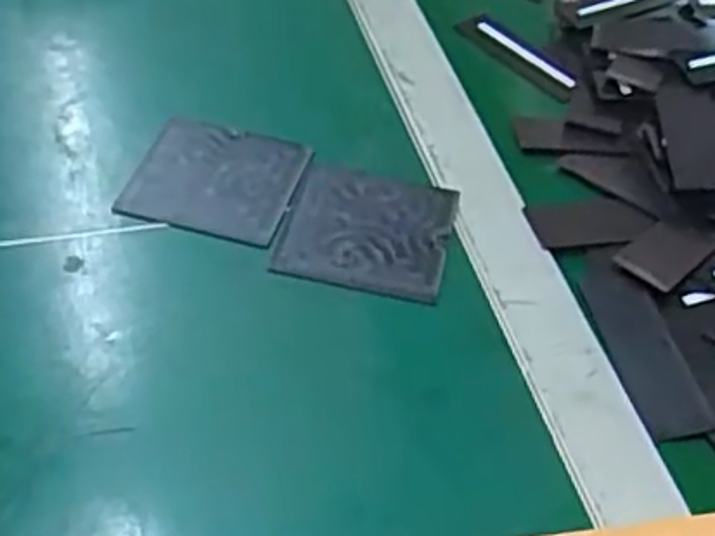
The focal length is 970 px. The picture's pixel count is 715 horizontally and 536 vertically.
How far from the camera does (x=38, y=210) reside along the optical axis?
0.47 metres

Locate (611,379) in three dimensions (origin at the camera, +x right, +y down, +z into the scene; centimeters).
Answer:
(11.1, 4.9, 42.7)

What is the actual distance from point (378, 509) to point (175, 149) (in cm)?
22.9

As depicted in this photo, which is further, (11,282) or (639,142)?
(639,142)

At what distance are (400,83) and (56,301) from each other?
0.789ft

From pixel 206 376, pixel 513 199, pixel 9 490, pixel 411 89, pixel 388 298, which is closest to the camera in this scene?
pixel 9 490

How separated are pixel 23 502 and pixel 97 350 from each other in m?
0.08

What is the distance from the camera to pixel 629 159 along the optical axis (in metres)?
0.54

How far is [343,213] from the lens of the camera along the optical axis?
483 millimetres

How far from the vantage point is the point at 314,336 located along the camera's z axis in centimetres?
42.5

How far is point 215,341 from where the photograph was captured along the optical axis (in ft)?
1.38

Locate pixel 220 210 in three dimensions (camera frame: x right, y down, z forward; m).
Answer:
(-0.067, -0.028, 0.478)

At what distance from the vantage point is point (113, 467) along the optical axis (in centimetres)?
37.4

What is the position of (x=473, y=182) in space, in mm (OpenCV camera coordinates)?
(59, -44, 505)

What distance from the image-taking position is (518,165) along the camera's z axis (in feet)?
1.76

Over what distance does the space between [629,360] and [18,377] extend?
0.27 metres

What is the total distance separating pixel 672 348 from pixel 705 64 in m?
0.22

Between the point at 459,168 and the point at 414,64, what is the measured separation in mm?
95

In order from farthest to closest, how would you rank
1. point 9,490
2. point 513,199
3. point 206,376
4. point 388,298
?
point 513,199
point 388,298
point 206,376
point 9,490

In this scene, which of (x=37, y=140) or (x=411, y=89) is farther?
(x=411, y=89)

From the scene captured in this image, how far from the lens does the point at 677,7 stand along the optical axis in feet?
2.04

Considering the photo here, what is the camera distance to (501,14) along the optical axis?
0.64m
